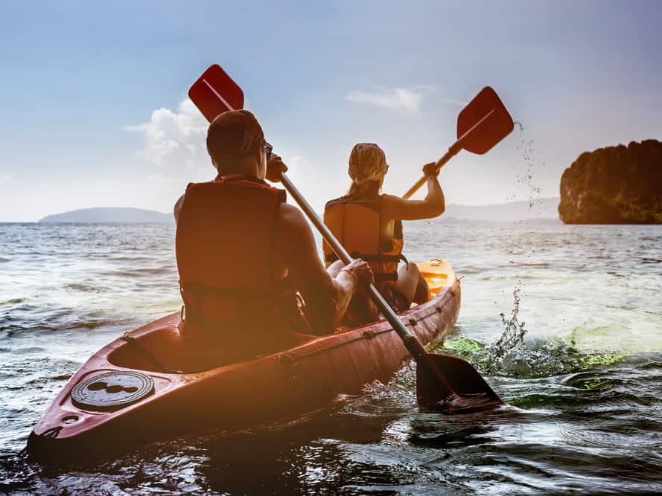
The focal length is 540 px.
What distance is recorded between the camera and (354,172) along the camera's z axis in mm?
4445

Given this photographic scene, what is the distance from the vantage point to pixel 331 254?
4773 mm

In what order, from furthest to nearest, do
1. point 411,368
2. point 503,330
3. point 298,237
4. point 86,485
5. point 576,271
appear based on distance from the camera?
point 576,271
point 503,330
point 411,368
point 298,237
point 86,485

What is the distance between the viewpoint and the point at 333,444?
283cm

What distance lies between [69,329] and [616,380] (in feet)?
18.8

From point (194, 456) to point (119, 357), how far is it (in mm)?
917

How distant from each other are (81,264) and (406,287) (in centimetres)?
1354

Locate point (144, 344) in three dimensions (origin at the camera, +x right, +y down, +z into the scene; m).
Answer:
(-1.13, 0.59, 3.28)

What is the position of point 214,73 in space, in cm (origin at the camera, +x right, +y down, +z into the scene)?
(-107, -160, 497)

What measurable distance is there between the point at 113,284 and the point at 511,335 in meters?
8.06

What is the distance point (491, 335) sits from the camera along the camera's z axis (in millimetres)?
6577

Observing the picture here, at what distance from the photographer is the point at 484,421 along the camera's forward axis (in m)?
3.28

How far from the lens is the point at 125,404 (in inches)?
98.9

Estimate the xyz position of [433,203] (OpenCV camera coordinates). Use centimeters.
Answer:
(84, -37, 443)

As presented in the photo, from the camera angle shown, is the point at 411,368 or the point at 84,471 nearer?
the point at 84,471

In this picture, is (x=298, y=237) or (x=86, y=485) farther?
(x=298, y=237)

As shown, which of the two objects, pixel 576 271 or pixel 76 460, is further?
pixel 576 271

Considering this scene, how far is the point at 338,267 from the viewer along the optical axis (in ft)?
14.5

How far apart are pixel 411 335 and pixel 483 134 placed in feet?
9.07

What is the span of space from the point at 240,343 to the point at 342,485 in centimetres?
94

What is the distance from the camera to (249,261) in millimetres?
2696

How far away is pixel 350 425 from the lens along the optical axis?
312cm

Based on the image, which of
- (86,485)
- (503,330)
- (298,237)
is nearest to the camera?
(86,485)
